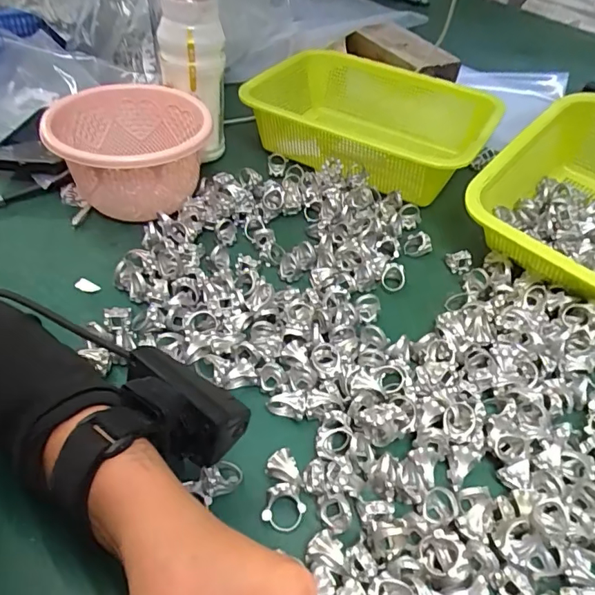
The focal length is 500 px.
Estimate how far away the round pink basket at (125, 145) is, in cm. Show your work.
Edge pixels: (38, 131), (211, 131)
True span: about 16.6 cm
Apparent span = 211 - 38 = 173 px
Distance = focal length * true span / apparent span = 500 * 16.6 / 173 = 48.0 cm
